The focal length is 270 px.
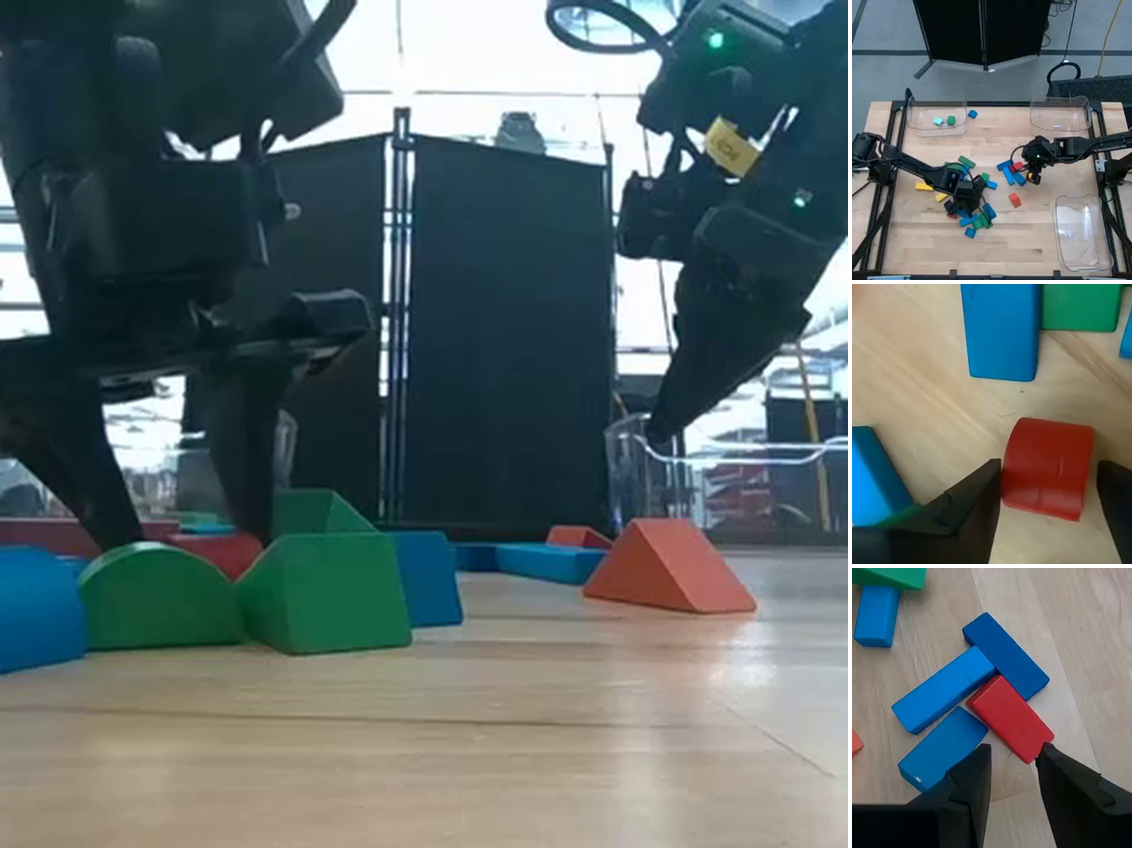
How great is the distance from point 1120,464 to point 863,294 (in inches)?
5.64

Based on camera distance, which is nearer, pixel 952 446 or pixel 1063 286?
pixel 1063 286

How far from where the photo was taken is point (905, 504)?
13.2 cm

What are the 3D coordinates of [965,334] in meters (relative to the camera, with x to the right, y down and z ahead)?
(-0.010, -0.037, 0.114)

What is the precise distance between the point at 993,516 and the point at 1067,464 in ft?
0.097

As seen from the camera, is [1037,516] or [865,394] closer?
[1037,516]

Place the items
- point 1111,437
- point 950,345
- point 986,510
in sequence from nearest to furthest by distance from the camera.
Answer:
point 986,510
point 1111,437
point 950,345

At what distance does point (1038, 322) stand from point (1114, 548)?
0.310 feet

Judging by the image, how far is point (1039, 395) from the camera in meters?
0.110

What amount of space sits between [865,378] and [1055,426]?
0.100 meters

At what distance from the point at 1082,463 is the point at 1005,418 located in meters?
0.041

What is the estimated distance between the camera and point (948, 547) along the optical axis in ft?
0.179

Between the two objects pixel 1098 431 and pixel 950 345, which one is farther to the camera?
pixel 950 345

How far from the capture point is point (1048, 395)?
109 millimetres

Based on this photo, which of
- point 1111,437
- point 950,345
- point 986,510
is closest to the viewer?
point 986,510

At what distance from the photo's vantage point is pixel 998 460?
10.3cm

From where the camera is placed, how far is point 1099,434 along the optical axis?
0.335 feet

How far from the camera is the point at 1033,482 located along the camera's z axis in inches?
3.65

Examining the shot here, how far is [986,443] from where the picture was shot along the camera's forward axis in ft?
0.397

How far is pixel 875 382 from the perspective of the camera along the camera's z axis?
14.2 cm

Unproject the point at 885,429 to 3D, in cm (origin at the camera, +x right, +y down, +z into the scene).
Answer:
(-5.1, 0.3, 14.1)

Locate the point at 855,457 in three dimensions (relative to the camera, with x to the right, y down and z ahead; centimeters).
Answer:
(-6.0, 1.5, 13.1)
